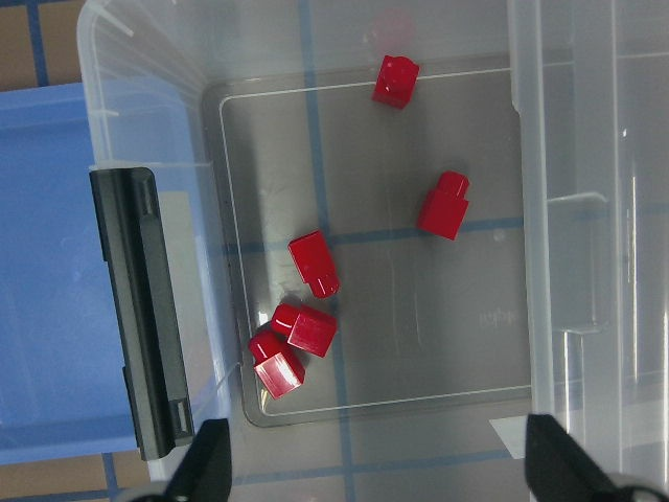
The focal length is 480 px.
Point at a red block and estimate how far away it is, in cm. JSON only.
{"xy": [444, 206], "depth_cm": 41.7}
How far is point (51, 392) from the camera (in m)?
0.470
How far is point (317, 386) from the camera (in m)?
0.475
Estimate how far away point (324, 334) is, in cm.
43.0
